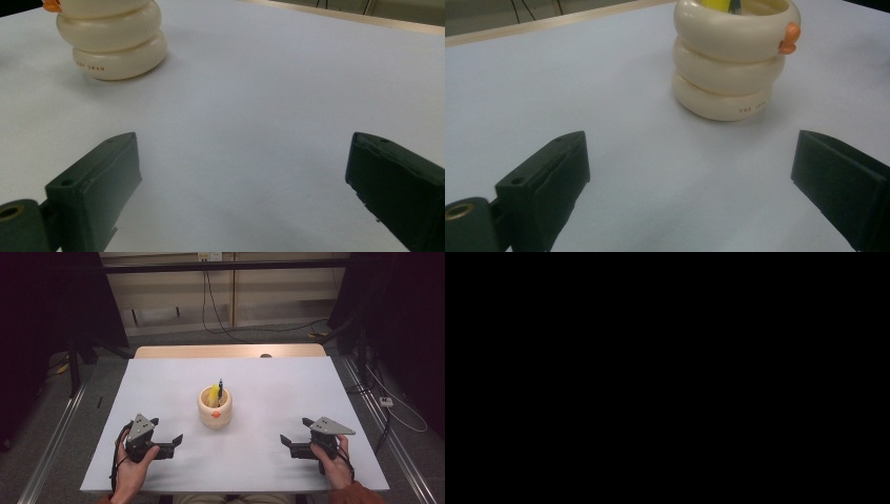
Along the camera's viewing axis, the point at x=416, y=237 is 65 millimeters out.
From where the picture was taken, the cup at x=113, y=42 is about 212 millimeters away.
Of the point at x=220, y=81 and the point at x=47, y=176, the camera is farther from the point at x=220, y=81.
